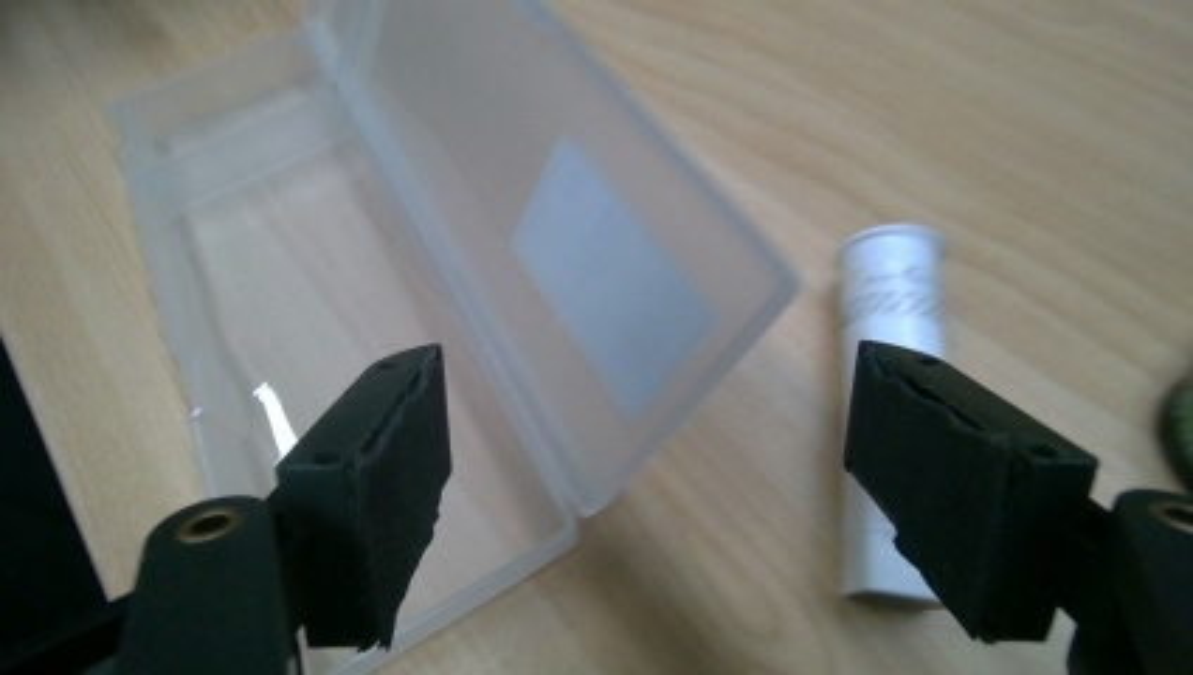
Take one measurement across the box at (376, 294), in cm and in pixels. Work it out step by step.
Real size ≈ 18.1 cm
Endpoints: (199, 459), (609, 78)
Apparent size = √((609 − 199)² + (459 − 78)²) = 560 px
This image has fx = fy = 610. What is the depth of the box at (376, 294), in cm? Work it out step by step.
Distance = focal length × real size / apparent size = 610 × 18.1 / 560 = 19.7 cm
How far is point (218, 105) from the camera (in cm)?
23.1
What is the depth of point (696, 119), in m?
0.21
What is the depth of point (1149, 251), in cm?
17.5
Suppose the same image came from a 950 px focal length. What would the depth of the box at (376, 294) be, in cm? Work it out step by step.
Distance = focal length × real size / apparent size = 950 × 18.1 / 560 = 30.7 cm
